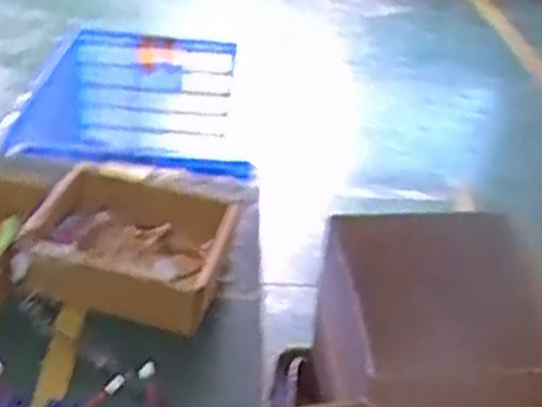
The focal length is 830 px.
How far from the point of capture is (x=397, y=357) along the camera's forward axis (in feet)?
4.247

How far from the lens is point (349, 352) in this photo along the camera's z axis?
3.519 ft

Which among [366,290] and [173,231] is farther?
[366,290]

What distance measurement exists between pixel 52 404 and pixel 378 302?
745 mm

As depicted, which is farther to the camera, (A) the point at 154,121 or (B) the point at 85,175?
(A) the point at 154,121

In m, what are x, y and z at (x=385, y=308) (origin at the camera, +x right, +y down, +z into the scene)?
(0.173, 0.158, 1.258)

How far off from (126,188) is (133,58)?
1.422 metres

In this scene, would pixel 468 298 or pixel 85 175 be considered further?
pixel 468 298

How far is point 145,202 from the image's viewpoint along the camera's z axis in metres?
0.789

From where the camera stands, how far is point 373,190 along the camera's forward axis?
7.822 ft

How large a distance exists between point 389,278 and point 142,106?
4.076 ft

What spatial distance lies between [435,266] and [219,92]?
3.552ft

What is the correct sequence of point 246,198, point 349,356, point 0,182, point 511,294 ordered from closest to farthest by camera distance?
point 0,182, point 246,198, point 349,356, point 511,294

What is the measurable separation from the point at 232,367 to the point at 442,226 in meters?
0.513

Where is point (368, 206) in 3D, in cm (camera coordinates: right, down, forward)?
(28.5, 0.8, 244.9)

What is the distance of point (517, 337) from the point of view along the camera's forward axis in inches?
47.42

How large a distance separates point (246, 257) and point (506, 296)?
1.812 ft

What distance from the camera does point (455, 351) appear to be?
4.160ft

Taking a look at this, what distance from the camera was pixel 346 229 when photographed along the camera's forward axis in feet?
3.856

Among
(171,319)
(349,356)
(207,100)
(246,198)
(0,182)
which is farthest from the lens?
(207,100)

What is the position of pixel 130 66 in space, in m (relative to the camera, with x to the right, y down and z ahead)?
(-0.370, -0.361, 2.174)

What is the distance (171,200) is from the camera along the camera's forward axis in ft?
2.550

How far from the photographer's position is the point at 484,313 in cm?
120.9
